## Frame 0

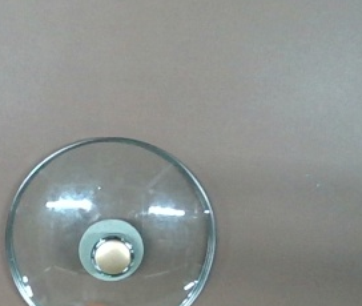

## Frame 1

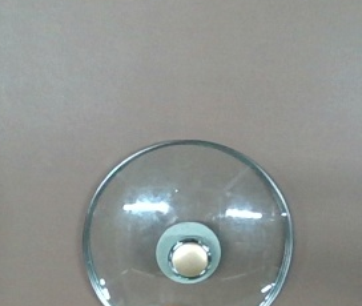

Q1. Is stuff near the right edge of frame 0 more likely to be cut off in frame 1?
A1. Yes

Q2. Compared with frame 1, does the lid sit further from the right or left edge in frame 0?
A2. Right

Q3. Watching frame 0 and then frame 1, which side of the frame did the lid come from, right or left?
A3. Left

